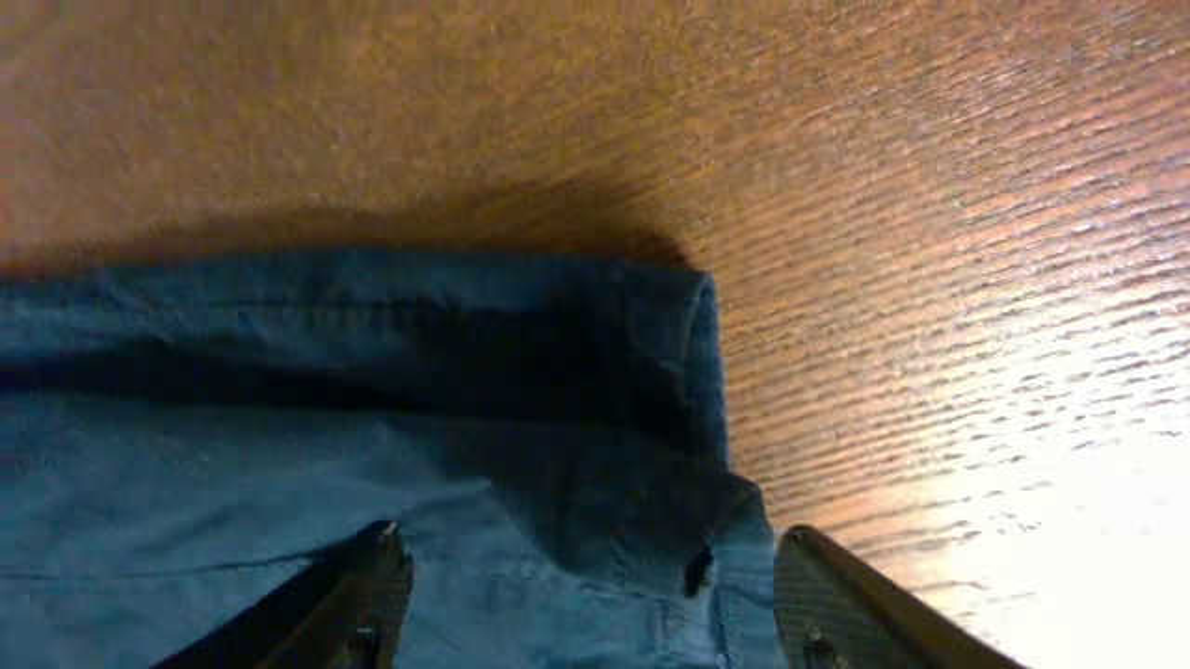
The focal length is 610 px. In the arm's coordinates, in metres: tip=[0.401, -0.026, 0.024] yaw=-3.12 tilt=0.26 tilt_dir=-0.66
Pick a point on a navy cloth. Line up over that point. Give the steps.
Navy cloth: at (372, 428)
Where the gripper would land: (593, 540)
Error right in the image: about -0.048 m
Error up in the image: about 0.008 m
Image right, in the arm's axes = (cos(yaw), sin(yaw)) = (cos(-3.12), sin(-3.12)) = (-1.000, -0.022)
Image up, in the arm's axes = (-sin(yaw), cos(yaw)) = (0.022, -1.000)
Move = error right * image right + error up * image up = -0.048 * (-1.000, -0.022) + 0.008 * (0.022, -1.000) = (0.048, -0.007) m
New position = tip + move = (0.401, -0.026) + (0.048, -0.007) = (0.449, -0.033) m
Length of the move = sqrt(0.048^2 + (-0.007)^2) = 0.049 m
Lined up already (within 0.02 m)? 0.049 >= 0.02, so no
